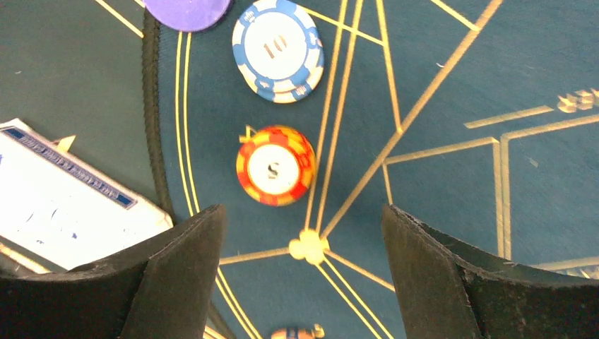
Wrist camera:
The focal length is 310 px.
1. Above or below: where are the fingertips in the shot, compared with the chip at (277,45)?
In the shot, the fingertips are below the chip at (277,45).
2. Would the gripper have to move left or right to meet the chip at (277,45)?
It's left for the chip at (277,45).
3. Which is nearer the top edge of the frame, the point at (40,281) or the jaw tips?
The jaw tips are closer to the top edge than the point at (40,281).
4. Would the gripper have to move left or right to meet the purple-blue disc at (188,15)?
It's left for the purple-blue disc at (188,15).
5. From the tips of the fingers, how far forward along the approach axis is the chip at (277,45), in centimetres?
Estimated 5.6 cm.
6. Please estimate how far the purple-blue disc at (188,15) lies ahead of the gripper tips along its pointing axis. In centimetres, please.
7.2 cm forward.
